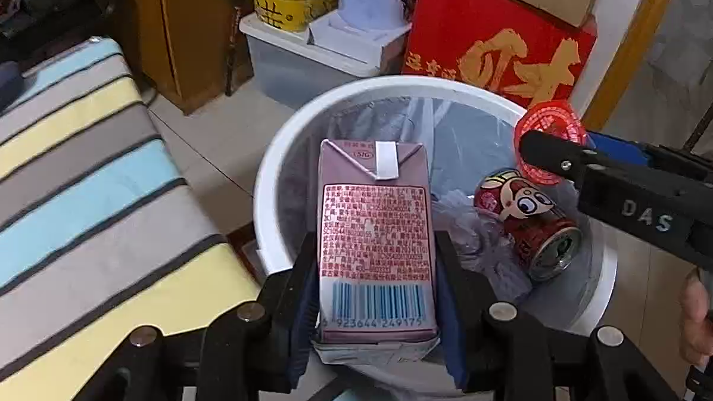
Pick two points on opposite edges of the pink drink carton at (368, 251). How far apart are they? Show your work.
Actual size ≈ 3.4 cm
Edges: (317, 251), (435, 253)
Size in the image = √((435 - 317)² + (253 - 251)²) = 118 px
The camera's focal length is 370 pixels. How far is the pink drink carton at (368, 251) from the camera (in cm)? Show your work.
Distance = focal length · actual size / size in the image = 370 · 3.4 / 118 = 10.7 cm
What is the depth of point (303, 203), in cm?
26.3
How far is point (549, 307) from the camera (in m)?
0.201
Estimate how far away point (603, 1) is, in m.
0.671
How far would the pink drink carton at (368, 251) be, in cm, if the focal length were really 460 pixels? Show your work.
Distance = focal length · actual size / size in the image = 460 · 3.4 / 118 = 13.3 cm
